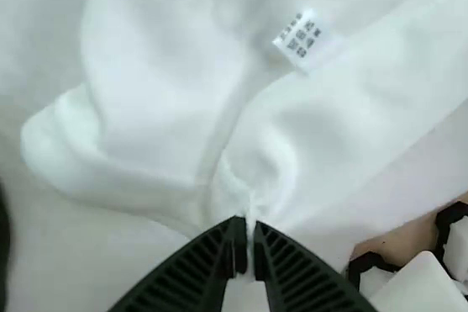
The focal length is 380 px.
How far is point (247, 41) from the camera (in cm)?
14.7
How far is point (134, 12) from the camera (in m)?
0.136
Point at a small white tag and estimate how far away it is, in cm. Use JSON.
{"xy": [307, 41], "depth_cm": 14.9}
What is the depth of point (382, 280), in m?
0.206
